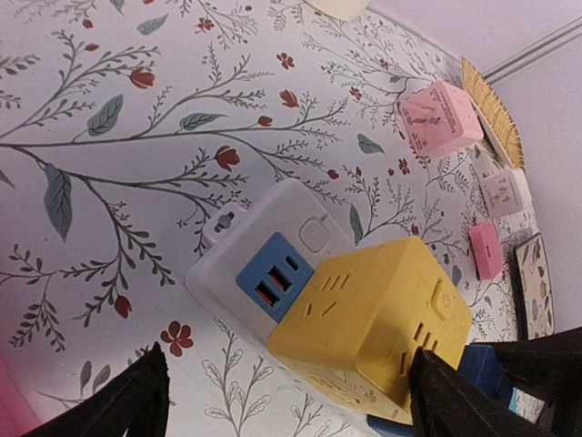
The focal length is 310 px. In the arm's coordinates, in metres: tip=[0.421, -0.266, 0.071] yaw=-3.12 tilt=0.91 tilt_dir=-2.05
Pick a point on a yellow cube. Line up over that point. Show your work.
Yellow cube: at (375, 304)
Going straight down, the gripper lands at: (221, 349)
Error right in the image ≈ 0.021 m
Error up in the image ≈ 0.022 m
Image right, in the arm's axes = (cos(yaw), sin(yaw)) = (cos(-3.12), sin(-3.12)) = (-1.000, -0.022)
Image up, in the arm's axes = (-sin(yaw), cos(yaw)) = (0.022, -1.000)
Move = error right × image right + error up × image up = 0.021 × (-1.000, -0.022) + 0.022 × (0.022, -1.000) = (-0.021, -0.022) m
Target = tip + move = (0.421, -0.266) + (-0.021, -0.022) = (0.400, -0.288) m
Length of the move = √((-0.021)² + (-0.022)²) = 0.030 m
Already lined up (within 0.02 m)? 0.030 ≥ 0.02, so no
